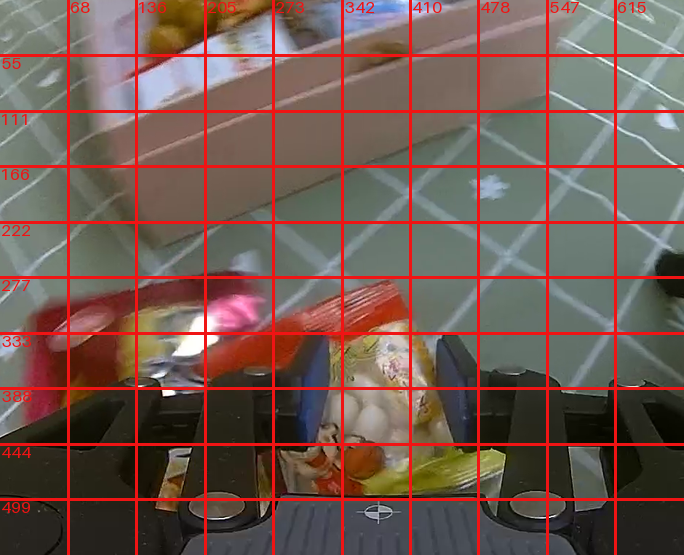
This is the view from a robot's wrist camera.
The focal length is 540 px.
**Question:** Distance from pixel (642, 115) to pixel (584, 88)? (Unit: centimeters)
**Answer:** 3.4 cm

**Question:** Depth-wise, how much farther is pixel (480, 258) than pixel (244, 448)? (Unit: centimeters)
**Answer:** 13.0 cm

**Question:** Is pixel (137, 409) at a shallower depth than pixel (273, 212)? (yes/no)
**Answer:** yes

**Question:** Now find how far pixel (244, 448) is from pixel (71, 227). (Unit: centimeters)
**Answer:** 19.5 cm

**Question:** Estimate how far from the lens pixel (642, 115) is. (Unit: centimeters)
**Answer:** 23.8 cm

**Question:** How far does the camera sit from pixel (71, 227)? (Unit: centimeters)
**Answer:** 23.0 cm

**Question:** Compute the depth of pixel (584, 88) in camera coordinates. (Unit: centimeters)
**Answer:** 25.0 cm

